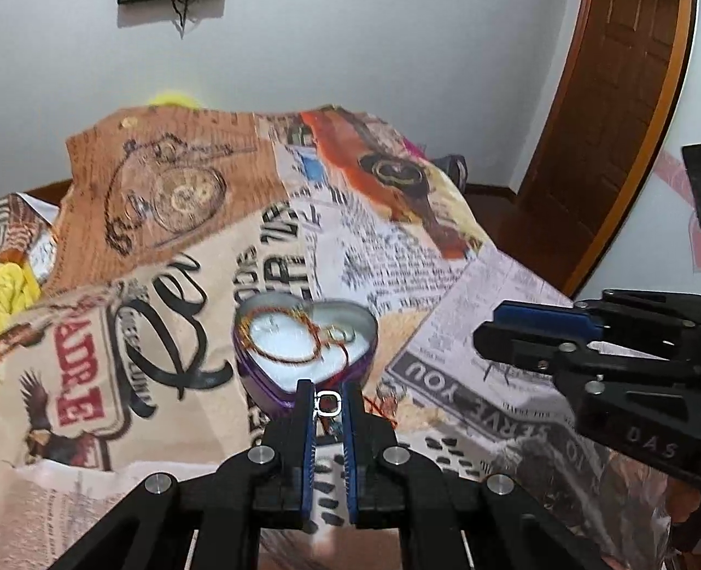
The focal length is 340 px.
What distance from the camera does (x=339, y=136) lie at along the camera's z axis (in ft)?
2.344

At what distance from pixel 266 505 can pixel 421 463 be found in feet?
0.127

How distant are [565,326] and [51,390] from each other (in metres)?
0.334

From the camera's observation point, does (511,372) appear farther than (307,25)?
No

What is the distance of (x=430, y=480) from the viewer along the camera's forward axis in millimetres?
67

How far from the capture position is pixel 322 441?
0.600 feet

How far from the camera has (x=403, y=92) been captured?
1418 mm

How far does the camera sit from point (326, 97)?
1322 millimetres

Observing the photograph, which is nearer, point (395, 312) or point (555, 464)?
point (555, 464)

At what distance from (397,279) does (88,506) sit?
316 millimetres

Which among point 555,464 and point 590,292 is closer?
point 555,464

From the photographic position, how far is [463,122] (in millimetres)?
1651

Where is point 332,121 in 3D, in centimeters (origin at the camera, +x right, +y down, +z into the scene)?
(-3.9, -38.9, 73.2)

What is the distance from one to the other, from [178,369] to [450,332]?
226 mm

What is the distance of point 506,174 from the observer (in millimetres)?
2050

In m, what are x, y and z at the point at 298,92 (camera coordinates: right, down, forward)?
(-0.207, -0.828, 1.257)

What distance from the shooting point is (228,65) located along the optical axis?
1057mm

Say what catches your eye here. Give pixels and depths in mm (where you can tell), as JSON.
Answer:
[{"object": "wooden door", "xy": [603, 116]}, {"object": "newspaper-print bedspread", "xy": [165, 390], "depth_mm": 214}]
